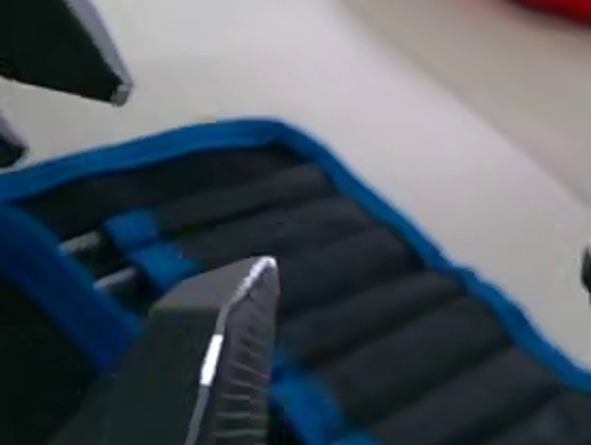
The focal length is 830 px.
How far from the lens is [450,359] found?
19.6cm

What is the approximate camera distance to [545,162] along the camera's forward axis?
1.009 ft

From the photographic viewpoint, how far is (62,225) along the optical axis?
0.670 ft

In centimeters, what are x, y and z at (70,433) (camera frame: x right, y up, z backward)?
(-1.7, -1.6, -6.5)

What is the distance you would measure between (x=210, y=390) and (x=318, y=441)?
0.106 metres

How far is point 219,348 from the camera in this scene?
2.82 inches

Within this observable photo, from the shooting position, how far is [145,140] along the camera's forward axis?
0.240 metres

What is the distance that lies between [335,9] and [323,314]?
0.693 ft

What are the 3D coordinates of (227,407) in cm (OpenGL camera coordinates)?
(-0.6, -1.6, -7.0)

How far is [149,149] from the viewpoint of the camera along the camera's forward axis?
23.8 cm

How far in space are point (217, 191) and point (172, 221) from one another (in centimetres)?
2.0

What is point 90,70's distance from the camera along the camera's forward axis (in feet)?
0.567

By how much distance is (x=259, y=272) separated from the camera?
0.298ft

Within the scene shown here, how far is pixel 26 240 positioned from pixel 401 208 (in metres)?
0.109

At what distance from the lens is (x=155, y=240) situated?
0.207 meters

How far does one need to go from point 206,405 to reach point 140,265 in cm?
13.5

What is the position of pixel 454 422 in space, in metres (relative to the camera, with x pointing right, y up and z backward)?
(0.034, -0.044, -0.179)
